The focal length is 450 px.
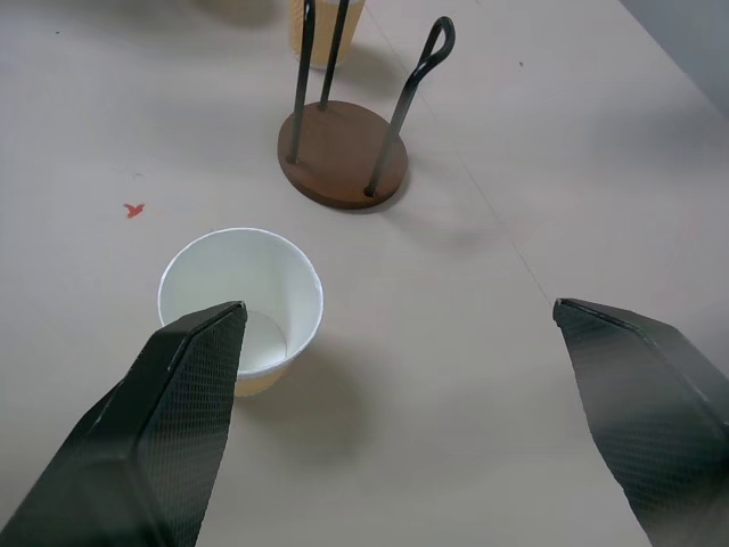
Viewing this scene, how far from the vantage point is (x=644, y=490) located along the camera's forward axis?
0.239ft

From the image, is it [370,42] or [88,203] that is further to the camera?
[370,42]

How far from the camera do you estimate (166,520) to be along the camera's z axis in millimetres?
64

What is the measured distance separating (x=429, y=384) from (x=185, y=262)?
169 millimetres

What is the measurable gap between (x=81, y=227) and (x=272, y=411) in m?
0.170

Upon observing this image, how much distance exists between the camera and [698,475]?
0.206 ft

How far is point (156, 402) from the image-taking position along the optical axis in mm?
63

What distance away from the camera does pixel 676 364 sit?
0.223 feet

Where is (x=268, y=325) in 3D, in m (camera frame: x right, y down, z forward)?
(-0.056, 0.032, 0.280)

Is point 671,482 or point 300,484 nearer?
point 671,482

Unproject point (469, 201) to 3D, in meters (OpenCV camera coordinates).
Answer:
(0.093, -0.061, 0.378)

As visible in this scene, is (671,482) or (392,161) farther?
(392,161)

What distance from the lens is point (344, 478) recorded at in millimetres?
251

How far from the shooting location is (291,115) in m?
0.369

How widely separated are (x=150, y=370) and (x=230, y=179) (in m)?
0.282

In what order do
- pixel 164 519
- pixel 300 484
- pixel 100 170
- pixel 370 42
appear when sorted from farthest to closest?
pixel 370 42, pixel 100 170, pixel 300 484, pixel 164 519

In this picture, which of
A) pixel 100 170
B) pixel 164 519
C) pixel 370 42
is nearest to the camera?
pixel 164 519

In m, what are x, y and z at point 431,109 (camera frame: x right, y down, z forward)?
(0.068, -0.153, 0.419)

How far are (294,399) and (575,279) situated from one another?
0.249 m

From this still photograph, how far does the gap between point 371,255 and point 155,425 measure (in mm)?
272

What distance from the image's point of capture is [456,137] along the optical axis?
1.345ft

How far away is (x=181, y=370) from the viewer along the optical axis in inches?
2.75

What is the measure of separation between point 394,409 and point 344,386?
0.112 ft
